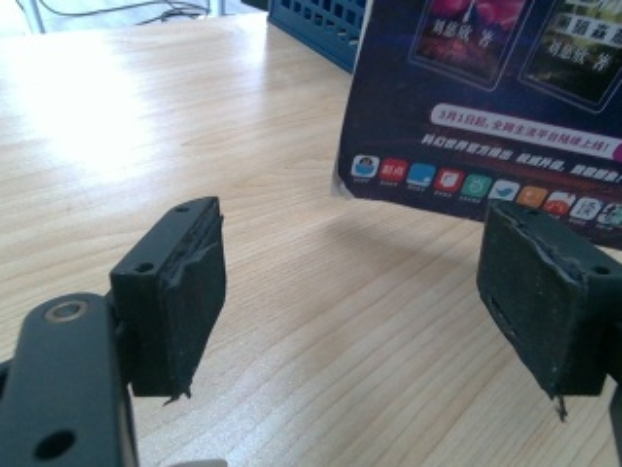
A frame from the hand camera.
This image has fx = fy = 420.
Prompt: Checking: how far is the point at (414,82) from my camera right now (inches)? Digits only.
Response: 7

Prompt: Checking: how far is the point at (269,226) from my camera right now (inches)? Digits only.
Response: 10

Prompt: Checking: how far is the point at (138,355) from my camera right now (inches)? Digits only.
Response: 3

Prompt: Checking: how far is the point at (512,135) from my camera right now (inches)? Digits only.
Response: 7

Prompt: Checking: how far is the point at (107,172) from my camera right now (inches)? Digits only.
Response: 10

Prompt: Checking: how far is the point at (405,123) from my camera right now (inches)? Digits only.
Response: 8

